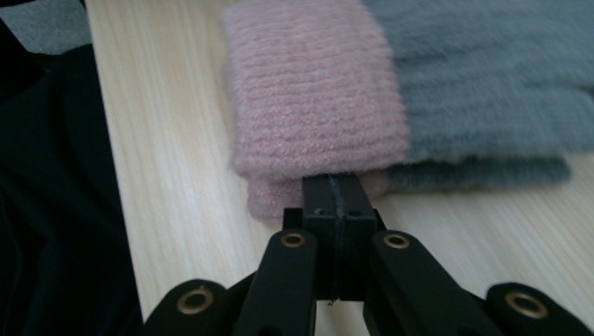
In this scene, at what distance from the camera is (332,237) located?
7.5 cm

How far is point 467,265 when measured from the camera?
0.351ft

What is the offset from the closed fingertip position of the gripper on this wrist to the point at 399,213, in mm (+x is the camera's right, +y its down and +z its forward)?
(31, 11, 5)

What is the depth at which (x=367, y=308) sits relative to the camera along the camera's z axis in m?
0.073

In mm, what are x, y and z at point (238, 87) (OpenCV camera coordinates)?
(-21, -30, 113)

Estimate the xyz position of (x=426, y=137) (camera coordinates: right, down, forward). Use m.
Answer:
(0.046, -0.011, 0.108)

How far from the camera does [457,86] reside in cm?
11.5

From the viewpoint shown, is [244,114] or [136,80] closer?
[244,114]

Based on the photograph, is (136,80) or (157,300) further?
(136,80)

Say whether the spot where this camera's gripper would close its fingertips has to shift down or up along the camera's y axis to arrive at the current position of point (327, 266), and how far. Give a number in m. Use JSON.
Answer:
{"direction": "down", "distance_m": 0.018}

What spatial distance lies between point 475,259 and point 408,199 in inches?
1.20

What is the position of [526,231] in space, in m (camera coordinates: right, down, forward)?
(0.082, 0.023, 0.108)

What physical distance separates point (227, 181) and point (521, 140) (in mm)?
114

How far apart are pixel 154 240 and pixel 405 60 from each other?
0.418 ft

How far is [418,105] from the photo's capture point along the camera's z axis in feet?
0.371

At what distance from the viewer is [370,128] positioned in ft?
0.352

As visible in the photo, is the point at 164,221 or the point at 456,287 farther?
the point at 164,221

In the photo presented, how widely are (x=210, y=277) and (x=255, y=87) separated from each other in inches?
2.99

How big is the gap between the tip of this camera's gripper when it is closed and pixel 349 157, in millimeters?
17

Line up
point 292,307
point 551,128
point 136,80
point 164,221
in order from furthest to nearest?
point 136,80 → point 164,221 → point 551,128 → point 292,307

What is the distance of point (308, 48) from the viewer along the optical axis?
118 millimetres

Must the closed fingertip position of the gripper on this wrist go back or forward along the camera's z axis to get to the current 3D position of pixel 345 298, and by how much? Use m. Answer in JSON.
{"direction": "back", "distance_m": 0.035}

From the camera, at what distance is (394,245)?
0.068 metres

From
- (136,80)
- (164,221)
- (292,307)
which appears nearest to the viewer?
(292,307)

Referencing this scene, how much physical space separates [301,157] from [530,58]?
9.5 centimetres

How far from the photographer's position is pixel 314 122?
108 mm
